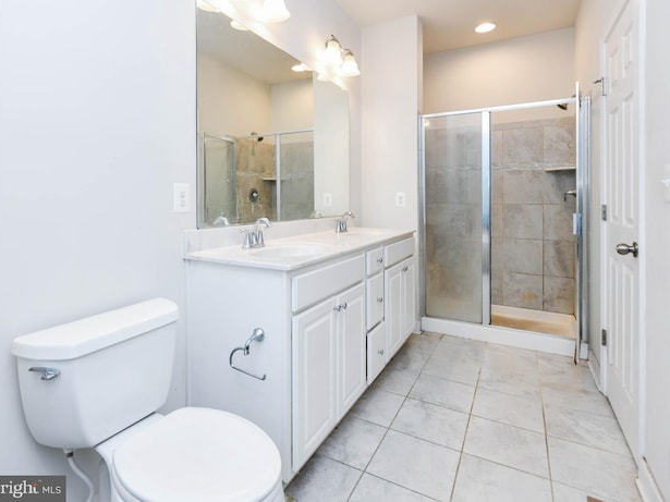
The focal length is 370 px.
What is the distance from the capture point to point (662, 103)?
3.87 feet

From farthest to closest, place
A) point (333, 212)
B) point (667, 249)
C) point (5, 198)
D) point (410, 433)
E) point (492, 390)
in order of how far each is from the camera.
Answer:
point (333, 212) → point (492, 390) → point (410, 433) → point (667, 249) → point (5, 198)

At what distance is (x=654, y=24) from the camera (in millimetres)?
1239

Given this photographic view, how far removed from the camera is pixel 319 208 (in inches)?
96.9

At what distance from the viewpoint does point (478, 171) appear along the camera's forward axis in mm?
2803

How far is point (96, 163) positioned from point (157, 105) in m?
0.33

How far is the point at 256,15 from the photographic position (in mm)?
1850

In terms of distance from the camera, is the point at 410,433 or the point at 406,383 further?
the point at 406,383

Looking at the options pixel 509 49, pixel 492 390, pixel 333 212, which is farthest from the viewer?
pixel 509 49

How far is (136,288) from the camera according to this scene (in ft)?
4.30

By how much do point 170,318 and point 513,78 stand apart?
137 inches

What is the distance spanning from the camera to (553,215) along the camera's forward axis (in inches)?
126

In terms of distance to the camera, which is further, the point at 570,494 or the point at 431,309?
the point at 431,309

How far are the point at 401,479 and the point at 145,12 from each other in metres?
1.95

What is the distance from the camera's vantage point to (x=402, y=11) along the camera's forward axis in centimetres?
271

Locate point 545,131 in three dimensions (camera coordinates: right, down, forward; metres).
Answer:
(1.76, -1.00, 3.13)

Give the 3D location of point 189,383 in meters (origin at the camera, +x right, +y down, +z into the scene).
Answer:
(-0.58, 0.53, 1.49)

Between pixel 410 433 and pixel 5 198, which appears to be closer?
pixel 5 198

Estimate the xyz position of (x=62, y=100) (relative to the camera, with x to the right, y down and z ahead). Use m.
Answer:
(-0.80, -0.44, 1.09)

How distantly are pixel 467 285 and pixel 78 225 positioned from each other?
2563 mm

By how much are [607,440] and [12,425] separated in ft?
7.17

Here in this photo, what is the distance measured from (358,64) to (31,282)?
269 cm

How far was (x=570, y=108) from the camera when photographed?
2.81m
